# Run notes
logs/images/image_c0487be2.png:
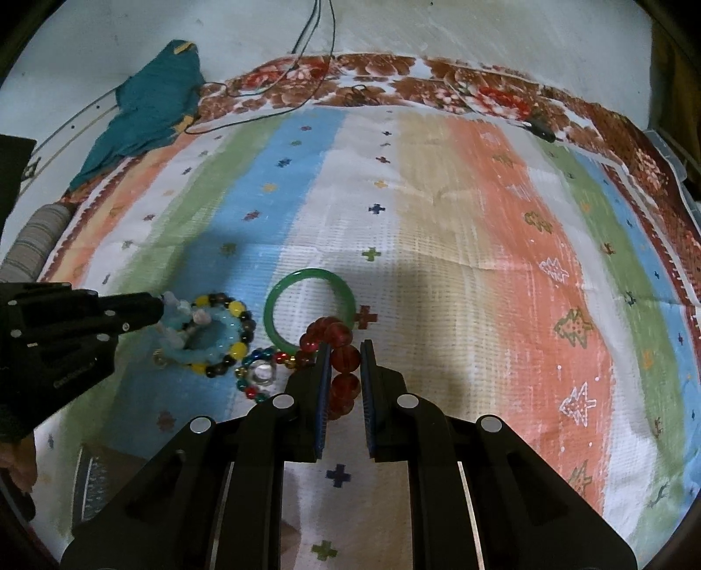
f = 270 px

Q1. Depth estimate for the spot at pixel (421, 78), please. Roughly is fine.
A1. 523 mm

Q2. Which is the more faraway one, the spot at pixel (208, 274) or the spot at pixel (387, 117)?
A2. the spot at pixel (387, 117)

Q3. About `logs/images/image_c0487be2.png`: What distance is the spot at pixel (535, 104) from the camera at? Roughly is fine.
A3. 446 mm

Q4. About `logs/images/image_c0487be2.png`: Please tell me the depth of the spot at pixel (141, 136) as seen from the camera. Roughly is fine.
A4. 489 mm

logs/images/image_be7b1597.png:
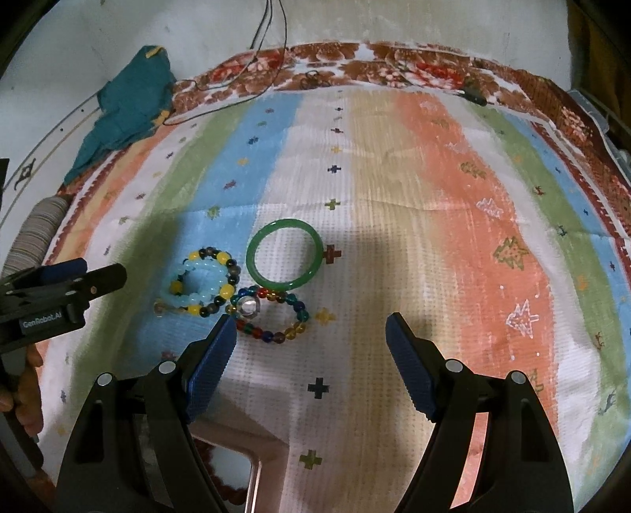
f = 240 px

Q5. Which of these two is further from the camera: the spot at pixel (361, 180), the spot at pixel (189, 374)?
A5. the spot at pixel (361, 180)

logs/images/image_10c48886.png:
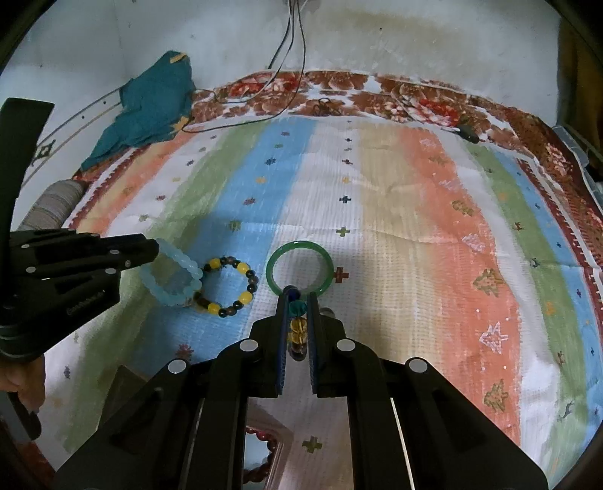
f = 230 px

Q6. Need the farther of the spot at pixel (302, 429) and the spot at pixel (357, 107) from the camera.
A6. the spot at pixel (357, 107)

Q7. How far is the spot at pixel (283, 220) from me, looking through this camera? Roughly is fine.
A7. 301 mm

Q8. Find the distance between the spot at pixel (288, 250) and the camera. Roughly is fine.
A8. 268 mm

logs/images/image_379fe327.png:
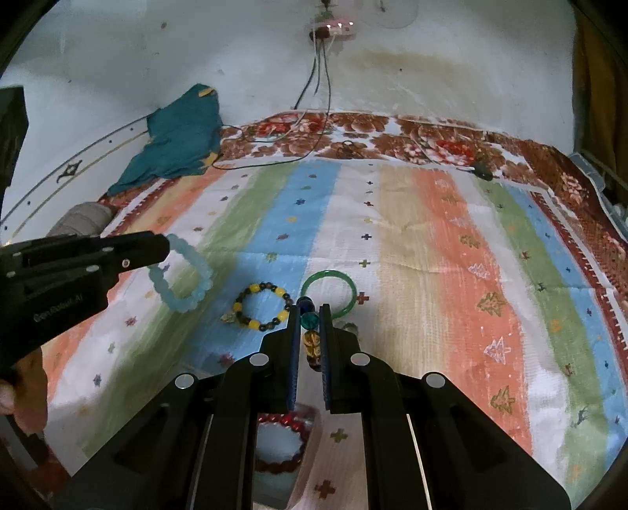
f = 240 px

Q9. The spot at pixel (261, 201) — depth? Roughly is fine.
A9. 505 mm

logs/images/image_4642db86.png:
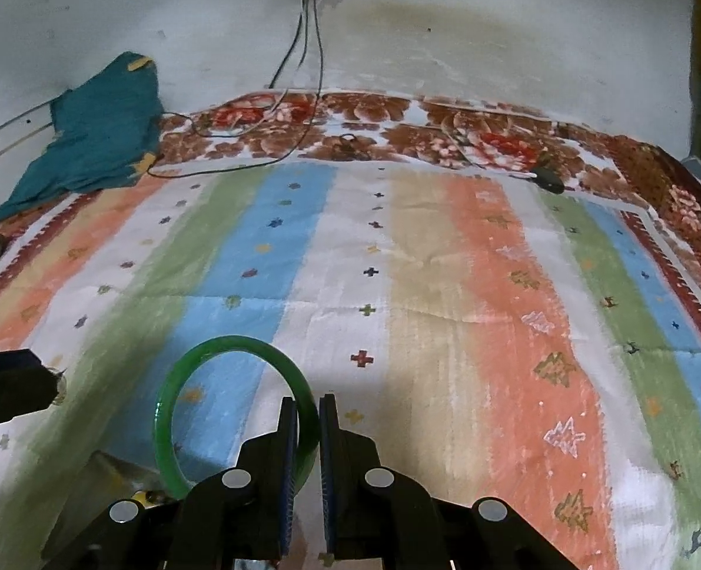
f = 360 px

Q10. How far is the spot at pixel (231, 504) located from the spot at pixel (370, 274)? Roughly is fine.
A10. 347 mm

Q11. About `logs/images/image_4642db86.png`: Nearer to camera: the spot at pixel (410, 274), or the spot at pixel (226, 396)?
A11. the spot at pixel (226, 396)

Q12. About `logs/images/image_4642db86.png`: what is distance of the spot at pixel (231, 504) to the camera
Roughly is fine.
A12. 63 mm

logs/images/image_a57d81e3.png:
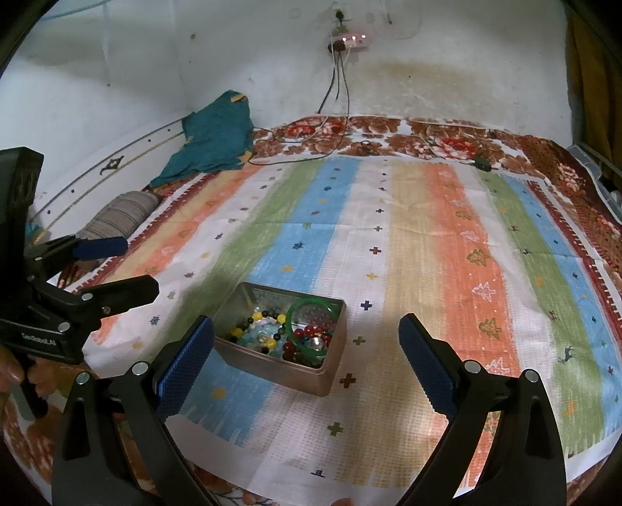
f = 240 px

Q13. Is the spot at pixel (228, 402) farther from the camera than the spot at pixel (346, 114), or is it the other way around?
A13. the spot at pixel (346, 114)

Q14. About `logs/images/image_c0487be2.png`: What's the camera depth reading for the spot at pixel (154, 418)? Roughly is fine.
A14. 157 mm

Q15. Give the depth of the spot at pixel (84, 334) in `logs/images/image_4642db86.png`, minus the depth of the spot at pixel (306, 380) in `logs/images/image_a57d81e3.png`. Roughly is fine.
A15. 117 mm

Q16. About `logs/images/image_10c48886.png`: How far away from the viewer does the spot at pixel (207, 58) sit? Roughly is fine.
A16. 675 mm

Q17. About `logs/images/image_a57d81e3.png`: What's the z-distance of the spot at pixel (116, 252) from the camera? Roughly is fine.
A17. 168 mm

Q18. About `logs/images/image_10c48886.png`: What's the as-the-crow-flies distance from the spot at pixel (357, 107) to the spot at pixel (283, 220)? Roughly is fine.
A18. 488 mm

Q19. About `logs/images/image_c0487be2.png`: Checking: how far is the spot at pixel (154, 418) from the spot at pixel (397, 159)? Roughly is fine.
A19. 399 mm

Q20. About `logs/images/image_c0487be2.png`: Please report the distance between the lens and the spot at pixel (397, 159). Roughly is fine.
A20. 332 mm

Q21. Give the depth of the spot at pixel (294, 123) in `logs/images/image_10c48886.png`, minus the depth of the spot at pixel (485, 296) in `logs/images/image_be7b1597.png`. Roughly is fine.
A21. 346 mm

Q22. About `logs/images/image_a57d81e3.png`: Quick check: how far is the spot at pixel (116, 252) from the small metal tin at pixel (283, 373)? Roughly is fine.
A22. 202 mm

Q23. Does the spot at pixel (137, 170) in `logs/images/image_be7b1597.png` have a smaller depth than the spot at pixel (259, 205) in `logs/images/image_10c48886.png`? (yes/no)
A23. no

